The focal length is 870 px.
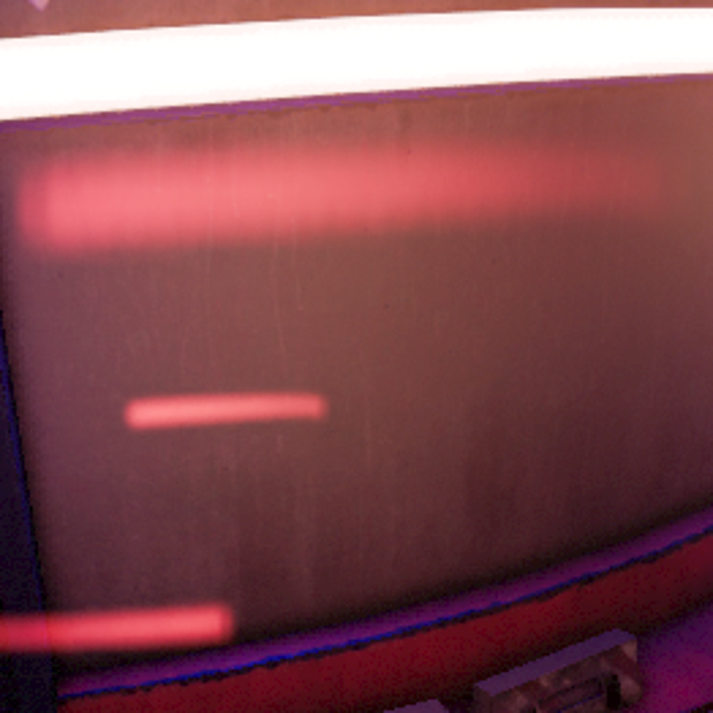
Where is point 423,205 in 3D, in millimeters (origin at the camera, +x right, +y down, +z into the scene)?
(648, -1655, 10951)

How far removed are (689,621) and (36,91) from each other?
467 inches

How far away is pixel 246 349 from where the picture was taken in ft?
33.4

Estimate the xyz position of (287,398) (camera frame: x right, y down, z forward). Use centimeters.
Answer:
(-88, 54, 1049)

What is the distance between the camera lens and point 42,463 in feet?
30.9

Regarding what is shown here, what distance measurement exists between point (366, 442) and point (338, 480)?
22.8 inches

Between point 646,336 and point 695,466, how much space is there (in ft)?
9.28

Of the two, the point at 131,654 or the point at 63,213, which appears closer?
the point at 63,213

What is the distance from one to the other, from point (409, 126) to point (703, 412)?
23.6 ft

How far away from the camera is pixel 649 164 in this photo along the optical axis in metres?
12.9

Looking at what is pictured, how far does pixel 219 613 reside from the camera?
10556 mm

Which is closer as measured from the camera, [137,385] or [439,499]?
[137,385]

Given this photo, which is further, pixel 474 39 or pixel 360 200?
pixel 474 39

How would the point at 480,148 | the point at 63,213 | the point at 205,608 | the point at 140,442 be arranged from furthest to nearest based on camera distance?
the point at 480,148, the point at 205,608, the point at 140,442, the point at 63,213

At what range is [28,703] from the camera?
8946mm

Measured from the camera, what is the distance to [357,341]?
1078 centimetres

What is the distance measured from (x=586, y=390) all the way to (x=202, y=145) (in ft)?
21.1

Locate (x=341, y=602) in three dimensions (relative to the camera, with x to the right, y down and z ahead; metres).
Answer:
(-0.22, 3.27, 11.30)

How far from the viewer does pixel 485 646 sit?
11901mm

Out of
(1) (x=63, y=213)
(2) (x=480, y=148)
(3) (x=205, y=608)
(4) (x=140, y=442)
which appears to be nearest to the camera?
(1) (x=63, y=213)

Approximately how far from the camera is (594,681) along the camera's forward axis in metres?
11.5

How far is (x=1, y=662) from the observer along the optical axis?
8.98m

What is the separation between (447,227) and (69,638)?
265 inches
